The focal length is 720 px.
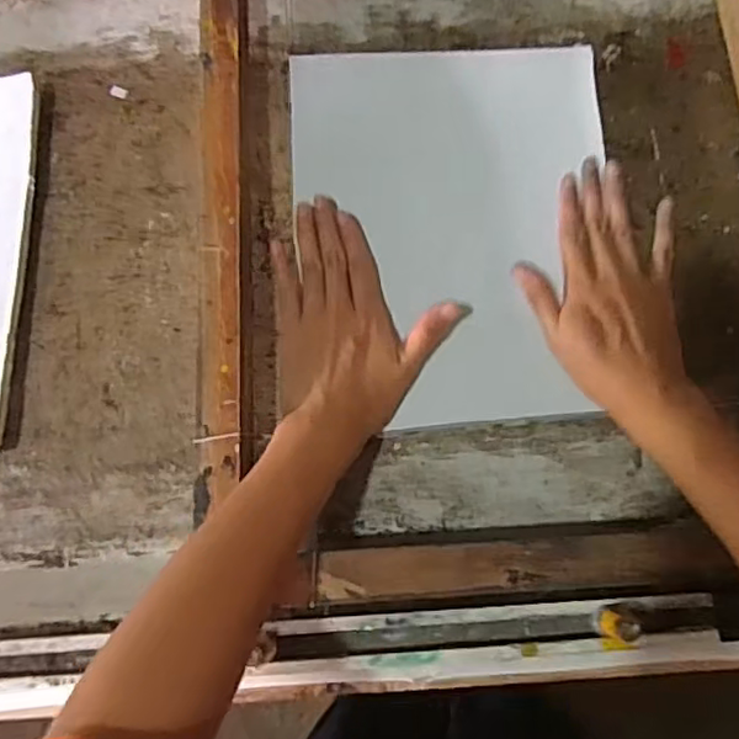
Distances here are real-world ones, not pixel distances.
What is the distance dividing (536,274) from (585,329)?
0.047 meters

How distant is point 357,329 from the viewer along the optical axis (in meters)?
0.443

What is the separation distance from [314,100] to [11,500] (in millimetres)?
334

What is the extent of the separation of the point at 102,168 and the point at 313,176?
0.155m

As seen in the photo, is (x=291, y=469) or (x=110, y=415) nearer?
(x=291, y=469)

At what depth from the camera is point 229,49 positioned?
1.587 feet

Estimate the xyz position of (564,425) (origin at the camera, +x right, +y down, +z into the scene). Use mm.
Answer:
(124, 35, 456)

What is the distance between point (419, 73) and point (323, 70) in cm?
6.8

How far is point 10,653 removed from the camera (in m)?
0.396

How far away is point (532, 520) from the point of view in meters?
0.444

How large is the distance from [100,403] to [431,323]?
0.222 m

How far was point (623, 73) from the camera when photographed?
524 millimetres

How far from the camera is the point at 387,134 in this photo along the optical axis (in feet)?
1.636

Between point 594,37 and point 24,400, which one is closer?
point 24,400

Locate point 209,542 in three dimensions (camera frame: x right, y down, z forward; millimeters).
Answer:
(-74, 80, 339)

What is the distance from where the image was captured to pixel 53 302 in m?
0.495

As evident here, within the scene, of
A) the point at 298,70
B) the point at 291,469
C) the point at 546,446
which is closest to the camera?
the point at 291,469

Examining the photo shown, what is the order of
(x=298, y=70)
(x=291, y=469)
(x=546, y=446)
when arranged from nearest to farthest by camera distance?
(x=291, y=469) < (x=546, y=446) < (x=298, y=70)

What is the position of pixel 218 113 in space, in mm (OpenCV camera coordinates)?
(-101, -171, 478)

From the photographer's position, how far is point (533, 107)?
487 millimetres

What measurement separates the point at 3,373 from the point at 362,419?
0.767 feet

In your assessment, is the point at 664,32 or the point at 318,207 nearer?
the point at 318,207

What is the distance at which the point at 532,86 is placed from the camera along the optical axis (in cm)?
48.8
